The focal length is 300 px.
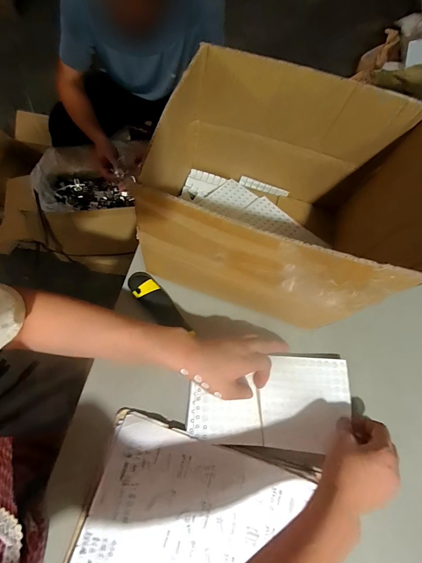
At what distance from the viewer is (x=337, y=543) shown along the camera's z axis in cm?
30.5

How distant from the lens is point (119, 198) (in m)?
0.996

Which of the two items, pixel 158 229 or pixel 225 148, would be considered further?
pixel 225 148

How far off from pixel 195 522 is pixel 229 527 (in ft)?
0.145

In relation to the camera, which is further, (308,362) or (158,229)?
(308,362)

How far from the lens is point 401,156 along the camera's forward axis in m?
0.420

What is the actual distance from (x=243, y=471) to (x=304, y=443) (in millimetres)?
94

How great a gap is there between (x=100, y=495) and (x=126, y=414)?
99 millimetres

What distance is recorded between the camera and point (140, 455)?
16.60 inches

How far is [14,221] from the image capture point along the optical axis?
2.815 ft

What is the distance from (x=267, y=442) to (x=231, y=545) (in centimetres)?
12.6

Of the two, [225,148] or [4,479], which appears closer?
[4,479]

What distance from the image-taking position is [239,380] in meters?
0.419

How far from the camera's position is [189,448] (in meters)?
0.430

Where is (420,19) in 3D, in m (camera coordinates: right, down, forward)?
(1.004, -1.264, 1.437)

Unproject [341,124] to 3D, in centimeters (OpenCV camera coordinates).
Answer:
(17.6, -21.4, 40.7)

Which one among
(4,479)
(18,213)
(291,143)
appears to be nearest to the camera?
(4,479)

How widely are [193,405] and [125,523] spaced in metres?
0.162

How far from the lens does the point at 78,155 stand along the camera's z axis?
105.7cm

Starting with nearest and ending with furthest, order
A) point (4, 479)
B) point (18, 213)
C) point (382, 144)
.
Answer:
point (4, 479), point (382, 144), point (18, 213)

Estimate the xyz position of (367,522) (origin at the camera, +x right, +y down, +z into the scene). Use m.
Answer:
(0.231, 0.357, 0.485)

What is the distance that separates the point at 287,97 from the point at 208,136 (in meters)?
0.141

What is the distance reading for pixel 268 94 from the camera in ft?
1.281
